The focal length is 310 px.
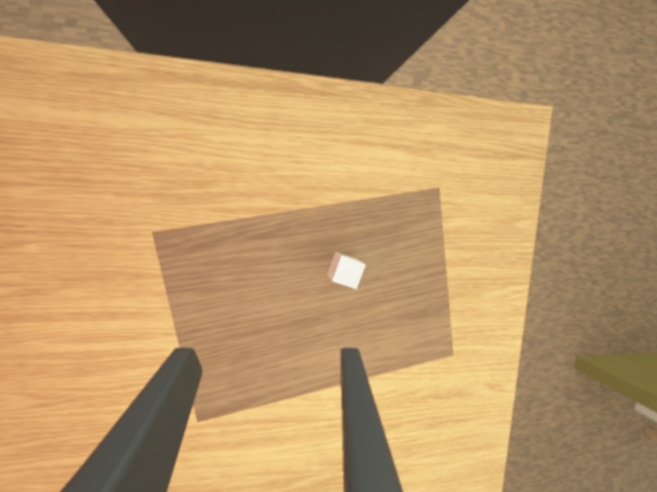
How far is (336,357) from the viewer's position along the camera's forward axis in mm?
423

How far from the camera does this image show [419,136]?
406 mm

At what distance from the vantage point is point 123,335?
0.360 metres

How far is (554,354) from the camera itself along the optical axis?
5.378 feet

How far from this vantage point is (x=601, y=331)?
1.686m

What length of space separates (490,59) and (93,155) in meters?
1.551

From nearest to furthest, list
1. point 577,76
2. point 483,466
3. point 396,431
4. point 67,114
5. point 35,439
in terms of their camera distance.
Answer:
point 67,114
point 35,439
point 396,431
point 483,466
point 577,76

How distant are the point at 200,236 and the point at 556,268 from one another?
1.763m

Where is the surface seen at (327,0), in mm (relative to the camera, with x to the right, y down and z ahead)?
(-4, -520, 652)

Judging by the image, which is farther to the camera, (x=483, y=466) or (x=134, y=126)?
(x=483, y=466)

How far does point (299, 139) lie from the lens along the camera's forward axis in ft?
1.225

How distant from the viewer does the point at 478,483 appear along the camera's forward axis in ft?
1.669

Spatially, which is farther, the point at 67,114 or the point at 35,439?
the point at 35,439

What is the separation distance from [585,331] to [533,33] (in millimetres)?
1486

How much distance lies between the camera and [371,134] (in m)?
0.392

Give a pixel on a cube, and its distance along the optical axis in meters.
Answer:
[345,270], 0.375 meters

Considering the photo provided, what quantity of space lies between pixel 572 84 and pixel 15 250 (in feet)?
6.498

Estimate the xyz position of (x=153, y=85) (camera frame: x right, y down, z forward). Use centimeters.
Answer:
(-19.2, -17.5, 33.2)
